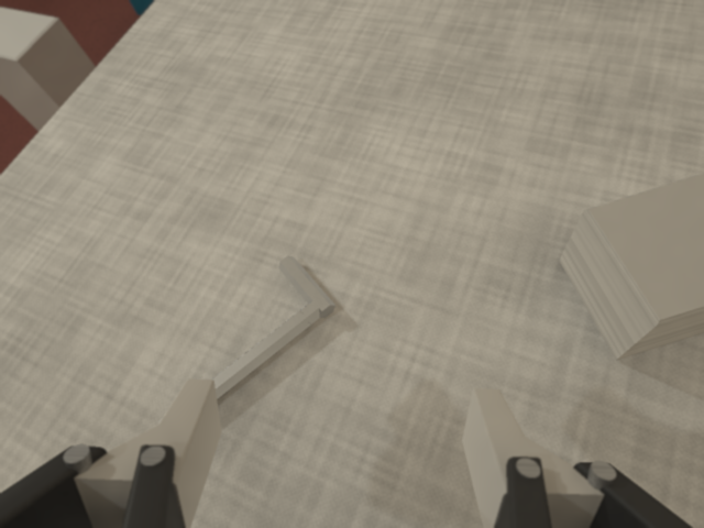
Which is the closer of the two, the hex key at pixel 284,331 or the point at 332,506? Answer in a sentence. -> The closer one is the point at 332,506.
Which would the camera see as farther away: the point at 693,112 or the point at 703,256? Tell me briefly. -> The point at 693,112, I'd say.
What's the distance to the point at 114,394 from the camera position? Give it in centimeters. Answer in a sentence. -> It's about 20.5 cm away.
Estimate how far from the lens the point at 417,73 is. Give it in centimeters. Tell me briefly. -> About 26.8 cm from the camera.
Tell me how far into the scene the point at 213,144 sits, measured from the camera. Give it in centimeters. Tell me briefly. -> Depth: 26.6 cm.
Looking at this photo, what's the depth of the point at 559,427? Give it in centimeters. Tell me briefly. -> 17.3 cm.
